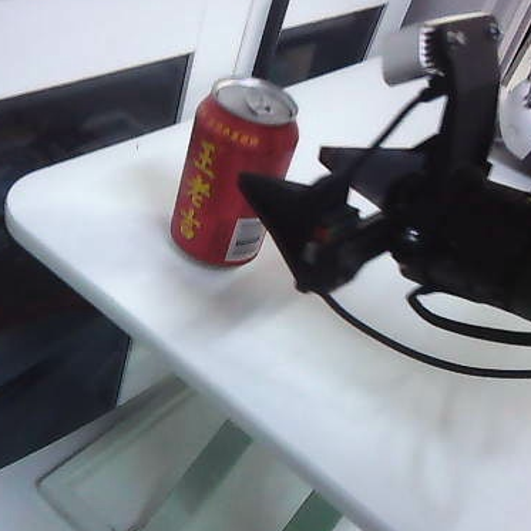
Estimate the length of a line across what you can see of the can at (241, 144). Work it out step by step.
Real size ≈ 12.0 cm
Opposite edges: (212, 264), (258, 79)
Size in pixels = √((258 - 212)² + (264 - 79)²) = 191 px
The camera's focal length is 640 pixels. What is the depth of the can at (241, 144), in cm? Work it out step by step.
Distance = focal length · real size / size in pixels = 640 · 12.0 / 191 = 40.2 cm
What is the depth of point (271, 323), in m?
0.413
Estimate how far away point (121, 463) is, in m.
0.754
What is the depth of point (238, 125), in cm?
36.7
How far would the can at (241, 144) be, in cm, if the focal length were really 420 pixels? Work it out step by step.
Distance = focal length · real size / size in pixels = 420 · 12.0 / 191 = 26.4 cm
